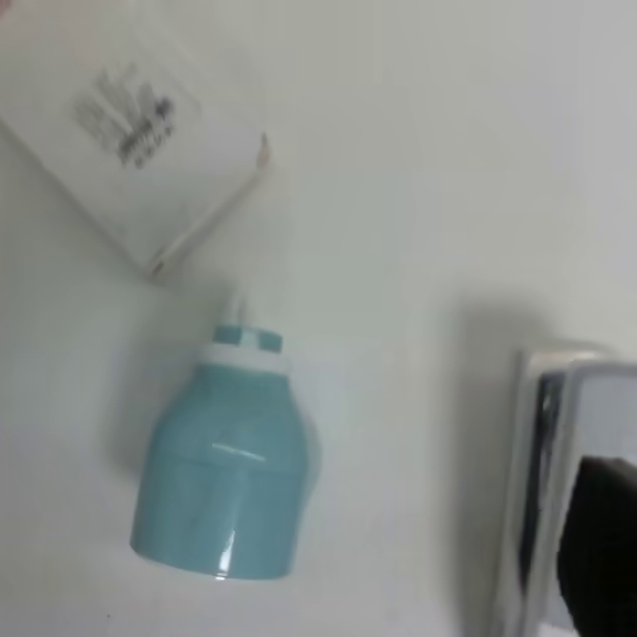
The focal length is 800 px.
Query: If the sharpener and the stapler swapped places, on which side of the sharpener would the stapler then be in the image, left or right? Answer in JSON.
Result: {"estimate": "left"}
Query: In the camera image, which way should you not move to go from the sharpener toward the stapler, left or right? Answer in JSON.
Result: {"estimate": "left"}
